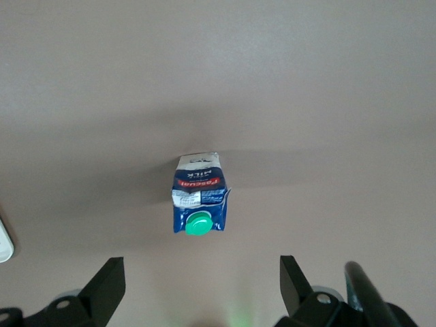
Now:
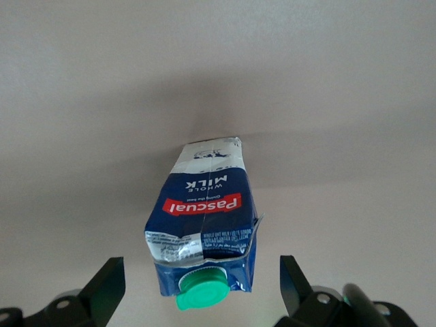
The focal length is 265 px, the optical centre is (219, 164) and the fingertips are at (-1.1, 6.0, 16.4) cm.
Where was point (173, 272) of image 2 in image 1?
[185, 211]
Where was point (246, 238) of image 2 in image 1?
[222, 194]
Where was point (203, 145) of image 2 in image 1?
[194, 156]
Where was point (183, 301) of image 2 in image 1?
[189, 228]
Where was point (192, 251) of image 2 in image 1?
[195, 200]
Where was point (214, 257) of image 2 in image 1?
[206, 204]
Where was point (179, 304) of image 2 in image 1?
[187, 229]
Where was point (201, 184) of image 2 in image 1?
[196, 174]
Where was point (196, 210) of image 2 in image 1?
[195, 185]
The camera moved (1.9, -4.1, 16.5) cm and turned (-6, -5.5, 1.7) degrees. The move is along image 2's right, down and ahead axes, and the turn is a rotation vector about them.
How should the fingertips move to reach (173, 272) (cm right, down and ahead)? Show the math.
Match in image 1: (185, 211)
Lens distortion: small
Corrected for the turn = (185, 211) rotated by (6, 5.5, -1.7) degrees = (212, 183)
Shift in y = 183 - 272 = -89 px
Pixels from centre = 183 - 164 = 19 px
Depth = (focal length · move down - pixels from centre · move ahead) / shift = (265 · (-4.1) - 19 · 16.5) / (-89) = (-1086.5 - 313.5) / (-89) = -1400 / (-89) = 15.7 cm
Right of the camera = (x - centre x) · depth / focal length = (173 - 219) · 15.7 / 265 = -2.7 cm
Down from the camera = (y - centre y) · depth / focal length = (272 - 164) · 15.7 / 265 = 6.4 cm
From the fingertips = (right, down, depth) - fingertips = (-2.7, 6.4, 15.7) - (-1.1, 6.0, 16.4) = (-1.6, 0.4, -0.7) cm
Between the fingers? yes
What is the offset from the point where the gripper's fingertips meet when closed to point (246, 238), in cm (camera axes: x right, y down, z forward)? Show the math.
Match in image 1: (222, 194)
Lens distortion: small
Corrected for the turn = (222, 194) rotated by (6, 5.5, -1.7) degrees = (248, 166)
Shift in y = 166 - 238 = -72 px
Pixels from centre = 166 - 164 = 2 px
Depth = (focal length · move down - pixels from centre · move ahead) / shift = (265 · (-4.1) - 2 · 16.5) / (-72) = (-1086.5 - 33) / (-72) = -1119.5 / (-72) = 15.5 cm
Right of the camera = (x - centre x) · depth / focal length = (246 - 219) · 15.5 / 265 = 1.6 cm
Down from the camera = (y - centre y) · depth / focal length = (238 - 164) · 15.5 / 265 = 4.3 cm
From the fingertips = (right, down, depth) - fingertips = (1.6, 4.3, 15.5) - (-1.1, 6.0, 16.4) = (2.7, -1.7, -0.9) cm
Between the fingers? maybe
